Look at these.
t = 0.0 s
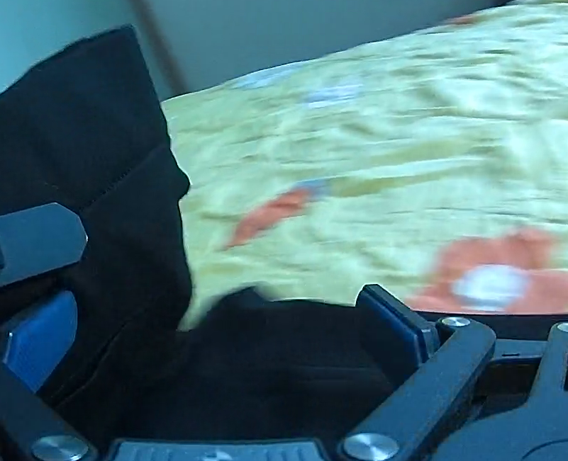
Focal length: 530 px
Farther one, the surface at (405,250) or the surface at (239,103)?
the surface at (239,103)
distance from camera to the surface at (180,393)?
approximately 27.5 cm
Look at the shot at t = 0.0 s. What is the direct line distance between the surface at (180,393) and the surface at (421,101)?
approximately 34.9 cm
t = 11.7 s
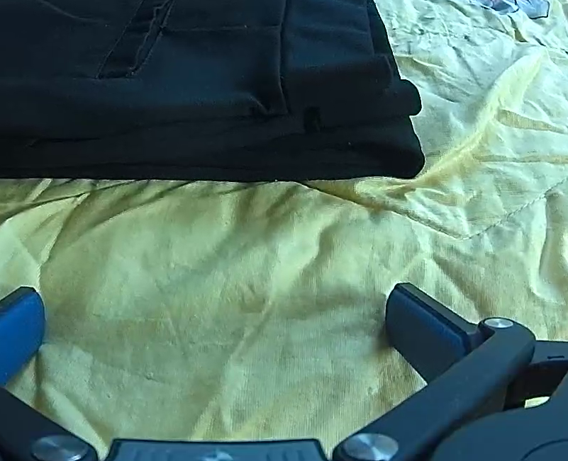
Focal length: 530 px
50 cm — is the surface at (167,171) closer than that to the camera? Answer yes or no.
yes
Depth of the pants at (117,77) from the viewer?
approximately 18.9 cm
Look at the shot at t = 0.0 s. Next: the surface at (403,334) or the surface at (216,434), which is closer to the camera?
the surface at (403,334)
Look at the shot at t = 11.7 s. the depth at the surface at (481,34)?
approximately 29.6 cm
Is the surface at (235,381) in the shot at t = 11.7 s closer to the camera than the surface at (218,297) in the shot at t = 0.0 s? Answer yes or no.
yes
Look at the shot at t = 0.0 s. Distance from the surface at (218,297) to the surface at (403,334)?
approximately 22.5 cm
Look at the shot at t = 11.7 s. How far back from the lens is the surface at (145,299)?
approximately 14.6 cm
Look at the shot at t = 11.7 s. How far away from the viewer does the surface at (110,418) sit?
approximately 11.8 cm
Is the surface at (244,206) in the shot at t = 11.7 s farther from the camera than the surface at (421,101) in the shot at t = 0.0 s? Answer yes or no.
no
